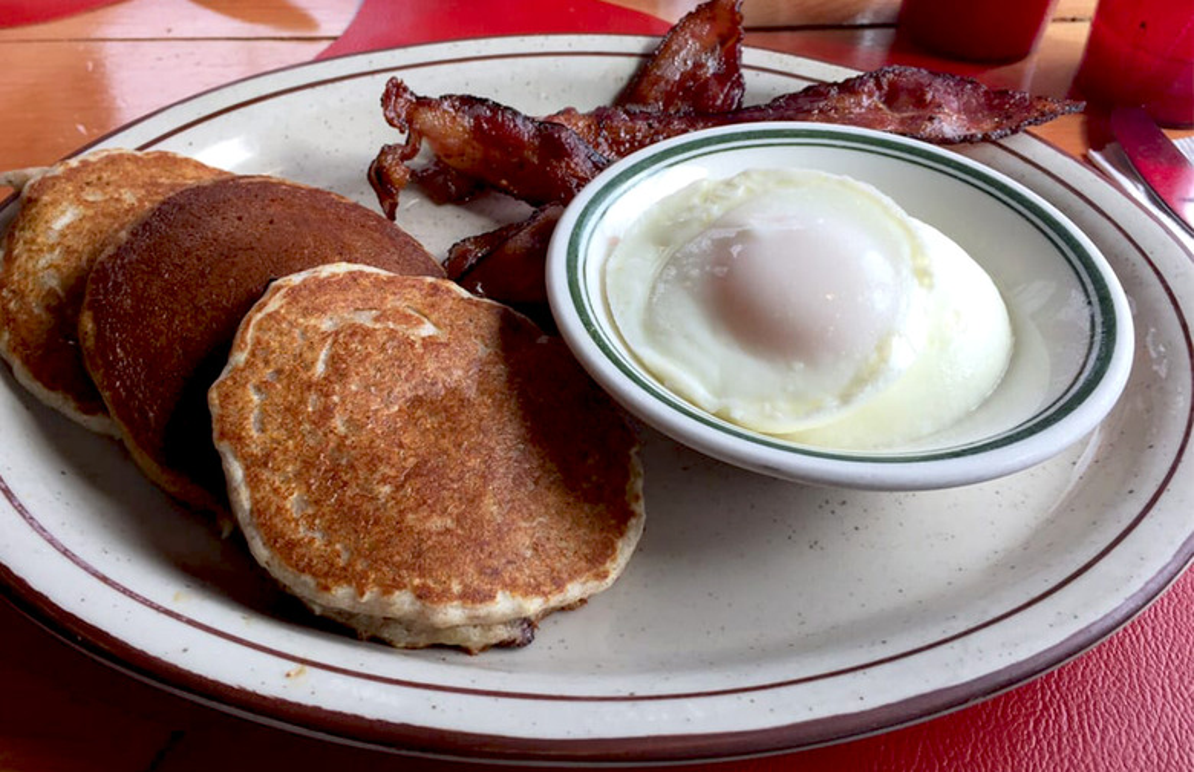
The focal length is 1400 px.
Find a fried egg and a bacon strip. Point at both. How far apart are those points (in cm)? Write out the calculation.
Fried egg: at (807, 310), depth ≈ 28.0 cm
Bacon strip: at (851, 107), depth ≈ 37.4 cm
Offset in the image plane ≈ 6.4 cm
Depth offset = 37.4 - 28.0 = 9.4 cm
Total distance = sqrt(offset in the image plane^2 + depth offset^2) = sqrt(6.4^2 + 9.4^2) = 11.4 cm
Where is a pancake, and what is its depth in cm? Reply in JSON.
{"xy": [423, 458], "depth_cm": 26.2}
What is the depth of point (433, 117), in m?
0.354
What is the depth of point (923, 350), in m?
0.281
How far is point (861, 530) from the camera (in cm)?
28.7
